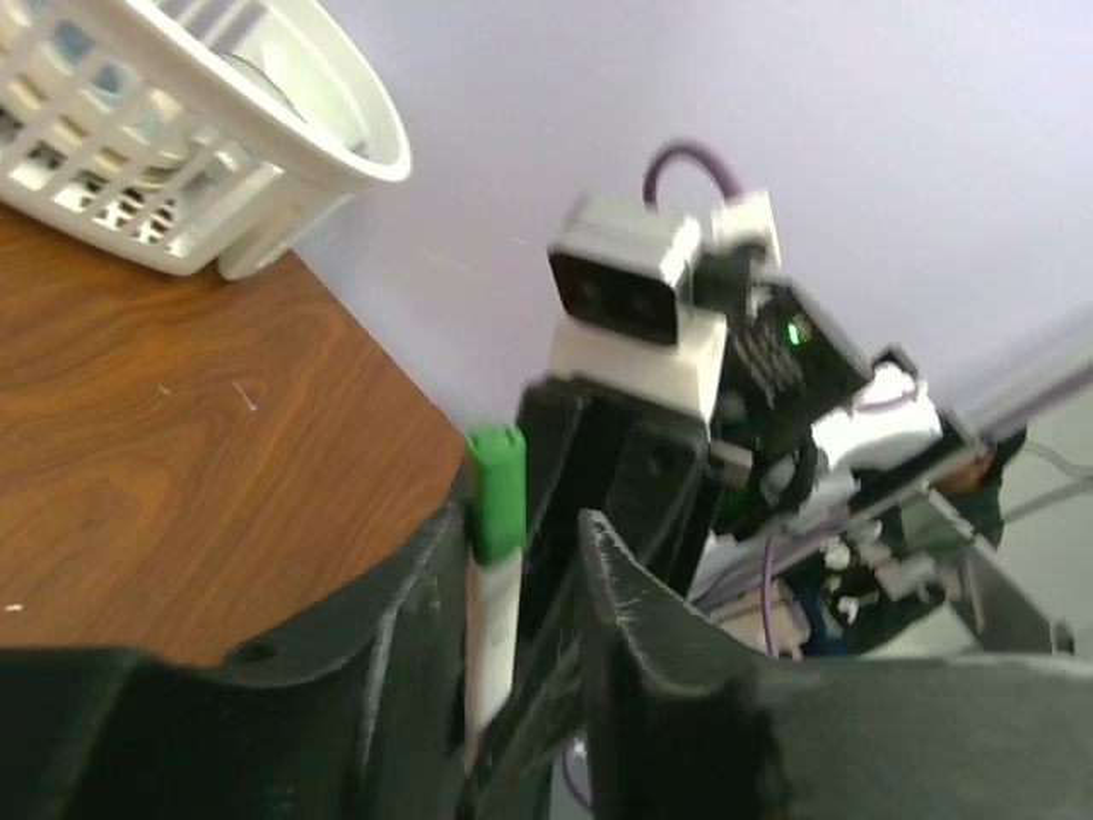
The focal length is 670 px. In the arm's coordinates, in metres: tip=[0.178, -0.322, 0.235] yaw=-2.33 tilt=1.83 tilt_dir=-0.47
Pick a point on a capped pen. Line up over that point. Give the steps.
Capped pen: pixel (492, 624)
Spot straight below the gripper: (520, 525)
Error right in the image ≈ 0.016 m (measured parallel to the ground, though from here the point appears left of the landing spot)
Error up in the image ≈ -0.002 m
Image right, in the arm's axes = (cos(yaw), sin(yaw)) = (cos(-2.33), sin(-2.33)) = (-0.688, -0.725)
Image up, in the arm's axes = (-sin(yaw), cos(yaw)) = (0.725, -0.688)
Move = error right × image right + error up × image up = 0.016 × (-0.688, -0.725) + (-0.002) × (0.725, -0.688) = (-0.012, -0.010) m
New position = tip + move = (0.178, -0.322) + (-0.012, -0.010) = (0.166, -0.332) m
Length of the move = √((-0.012)² + (-0.010)²) = 0.016 m
Already lined up (within 0.02 m)? 0.016 < 0.02, so yes
